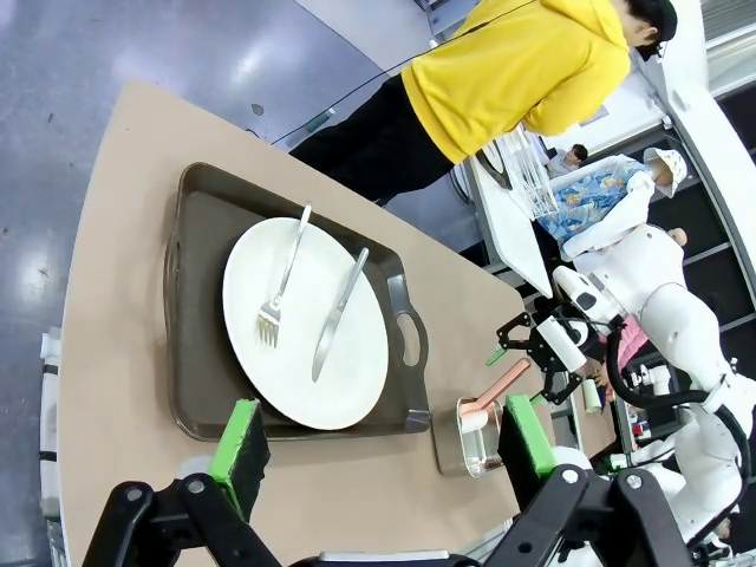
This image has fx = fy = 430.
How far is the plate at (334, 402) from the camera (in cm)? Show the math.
Real size ≈ 25.3 cm
Opposite edges: (255, 225), (354, 423)
Apparent size = sqrt((354 - 255)^2 + (423 - 225)^2) = 221 px
Depth = focal length * real size / apparent size = 430 * 25.3 / 221 = 49.2 cm
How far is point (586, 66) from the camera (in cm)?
83.1
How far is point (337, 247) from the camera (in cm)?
57.0
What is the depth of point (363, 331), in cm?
56.3
